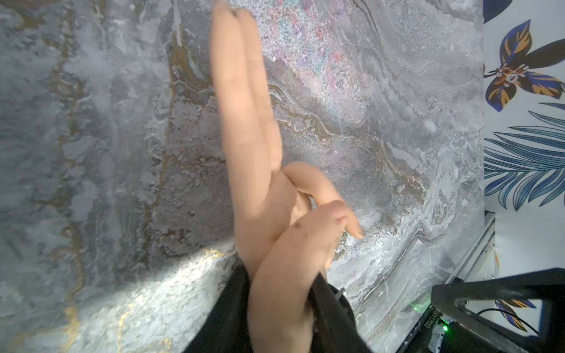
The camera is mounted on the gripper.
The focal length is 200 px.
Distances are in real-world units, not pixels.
Operator: Please compute the straight-line distance between point (356, 249) and point (107, 257).
Robot: approx. 19 cm
Operator: Is point (53, 320) further back in the scene than point (164, 321)? True or false?
Robot: false
Operator: I'd like the distance from the camera to point (312, 108).
Robot: approx. 15 cm
